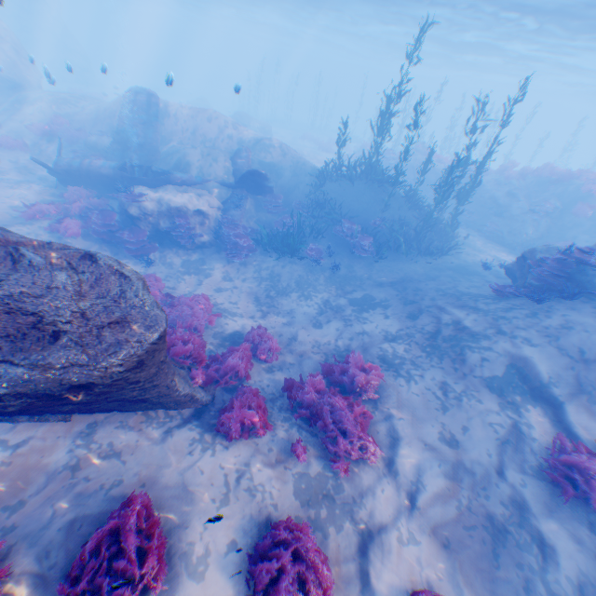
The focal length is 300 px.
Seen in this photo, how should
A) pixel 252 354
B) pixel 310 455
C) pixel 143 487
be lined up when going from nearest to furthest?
1. pixel 143 487
2. pixel 310 455
3. pixel 252 354

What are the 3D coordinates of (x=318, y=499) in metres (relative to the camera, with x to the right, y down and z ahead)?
(0.34, 3.43, 5.07)

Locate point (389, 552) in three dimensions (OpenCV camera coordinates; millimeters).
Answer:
(1515, 4207, 4922)

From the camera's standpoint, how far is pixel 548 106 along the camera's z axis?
78.4 m

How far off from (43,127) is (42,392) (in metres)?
22.8

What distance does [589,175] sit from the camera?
1903 centimetres

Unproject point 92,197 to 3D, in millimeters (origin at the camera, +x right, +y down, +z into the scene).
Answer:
(-10126, -4937, 14695)

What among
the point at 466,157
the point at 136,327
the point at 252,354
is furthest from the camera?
the point at 466,157

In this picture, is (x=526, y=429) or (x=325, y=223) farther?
(x=325, y=223)

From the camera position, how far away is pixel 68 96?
22.2 m

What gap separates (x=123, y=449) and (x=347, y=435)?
4.14m

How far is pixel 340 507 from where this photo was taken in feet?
16.9

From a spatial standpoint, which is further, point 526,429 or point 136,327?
point 526,429

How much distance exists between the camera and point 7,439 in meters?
4.66

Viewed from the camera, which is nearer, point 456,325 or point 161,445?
point 161,445

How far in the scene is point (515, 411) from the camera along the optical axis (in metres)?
6.77

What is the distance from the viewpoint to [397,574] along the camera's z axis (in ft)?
15.4

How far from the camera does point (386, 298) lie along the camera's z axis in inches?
460

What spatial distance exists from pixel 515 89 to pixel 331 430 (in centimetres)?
8334

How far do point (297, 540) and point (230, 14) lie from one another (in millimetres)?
65700

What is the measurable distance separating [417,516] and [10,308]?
7.44m

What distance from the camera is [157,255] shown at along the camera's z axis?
1338 cm

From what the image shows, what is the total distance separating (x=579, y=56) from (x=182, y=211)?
4074 centimetres
